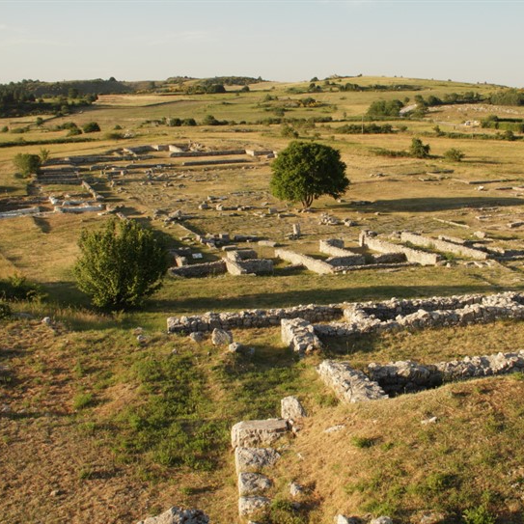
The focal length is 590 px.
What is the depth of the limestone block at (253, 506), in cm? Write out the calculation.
Edges: (237, 506), (269, 503)
Actual size ≈ 38.6 cm
Size in the image = √((269 − 237)² + (506 − 503)²) = 32 px
Depth = focal length × actual size ÷ size in the image = 590 × 38.6 ÷ 32 = 711.7 cm
